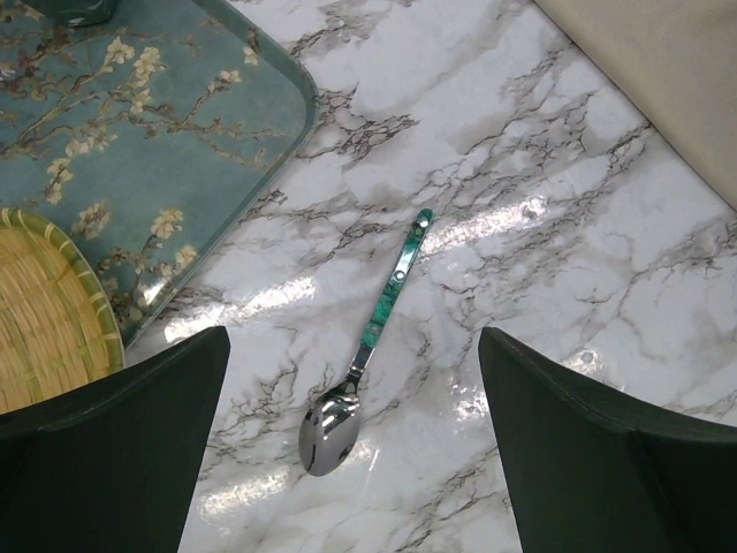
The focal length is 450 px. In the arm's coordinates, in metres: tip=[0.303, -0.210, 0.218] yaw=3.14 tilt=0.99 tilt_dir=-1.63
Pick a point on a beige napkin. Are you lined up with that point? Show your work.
Beige napkin: pixel (666, 51)
Where the gripper would land if lowered straight down: (343, 336)
Error right in the picture ≈ 0.277 m
Error up in the picture ≈ 0.242 m
Picture right, in the arm's axes = (cos(yaw), sin(yaw)) = (cos(3.14), sin(3.14)) = (-1.000, 0.002)
Picture up, in the arm's axes = (-sin(yaw), cos(yaw)) = (-0.002, -1.000)
Move = error right · picture right + error up · picture up = 0.277 · (-1.000, 0.002) + 0.242 · (-0.002, -1.000) = (-0.277, -0.241) m
Target = tip + move = (0.303, -0.210) + (-0.277, -0.241) = (0.026, -0.451) m
Length of the move = √((-0.277)² + (-0.241)²) = 0.367 m
Lined up (within 0.02 m)? 0.367 ≥ 0.02, so no
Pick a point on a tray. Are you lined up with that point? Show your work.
Tray: pixel (150, 121)
Where the gripper would land if lowered straight down: (343, 336)
Error right in the picture ≈ -0.149 m
Error up in the picture ≈ 0.165 m
Picture right, in the arm's axes = (cos(yaw), sin(yaw)) = (cos(3.14), sin(3.14)) = (-1.000, 0.002)
Picture up, in the arm's axes = (-sin(yaw), cos(yaw)) = (-0.002, -1.000)
Move = error right · picture right + error up · picture up = -0.149 · (-1.000, 0.002) + 0.165 · (-0.002, -1.000) = (0.149, -0.165) m
Target = tip + move = (0.303, -0.210) + (0.149, -0.165) = (0.452, -0.375) m
Length of the move = √(0.149² + (-0.165)²) = 0.222 m
Lined up (within 0.02 m)? 0.222 ≥ 0.02, so no
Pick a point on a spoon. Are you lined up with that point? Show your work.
Spoon: pixel (328, 431)
Where the gripper would land if lowered straight down: (343, 336)
Error right in the picture ≈ -0.011 m
Error up in the picture ≈ -0.066 m
Picture right, in the arm's axes = (cos(yaw), sin(yaw)) = (cos(3.14), sin(3.14)) = (-1.000, 0.002)
Picture up, in the arm's axes = (-sin(yaw), cos(yaw)) = (-0.002, -1.000)
Move = error right · picture right + error up · picture up = -0.011 · (-1.000, 0.002) + (-0.066) · (-0.002, -1.000) = (0.011, 0.066) m
Target = tip + move = (0.303, -0.210) + (0.011, 0.066) = (0.314, -0.144) m
Length of the move = √(0.011² + 0.066²) = 0.067 m
Lined up (within 0.02 m)? 0.067 ≥ 0.02, so no
